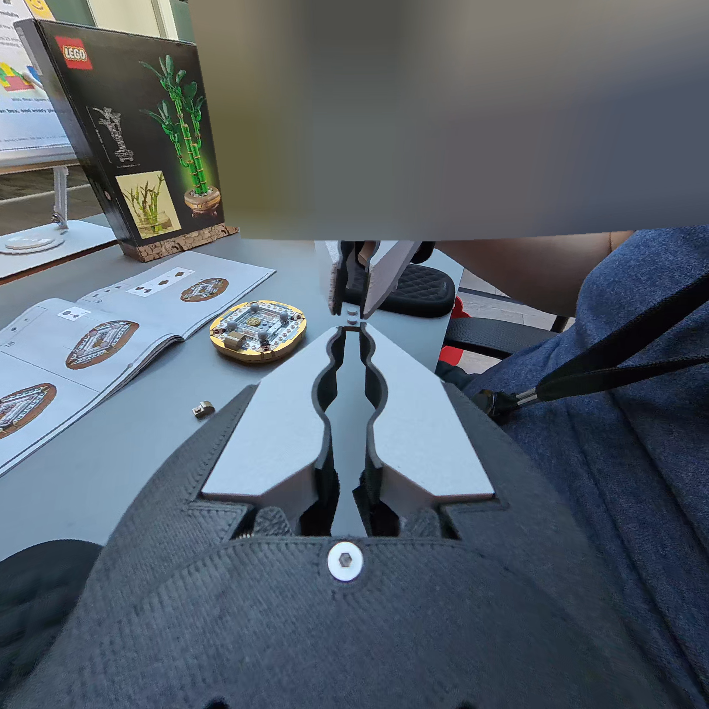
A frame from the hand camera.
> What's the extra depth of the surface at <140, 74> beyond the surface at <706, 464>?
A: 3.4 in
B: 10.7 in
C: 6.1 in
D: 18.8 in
B
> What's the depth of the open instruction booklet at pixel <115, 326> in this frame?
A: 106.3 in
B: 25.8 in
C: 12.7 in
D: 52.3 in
C
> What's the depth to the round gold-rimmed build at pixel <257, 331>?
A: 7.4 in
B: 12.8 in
B
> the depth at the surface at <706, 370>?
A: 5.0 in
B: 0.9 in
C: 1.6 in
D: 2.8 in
A
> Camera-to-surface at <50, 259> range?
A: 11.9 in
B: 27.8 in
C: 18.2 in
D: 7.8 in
C
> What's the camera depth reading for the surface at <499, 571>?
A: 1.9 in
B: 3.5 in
A
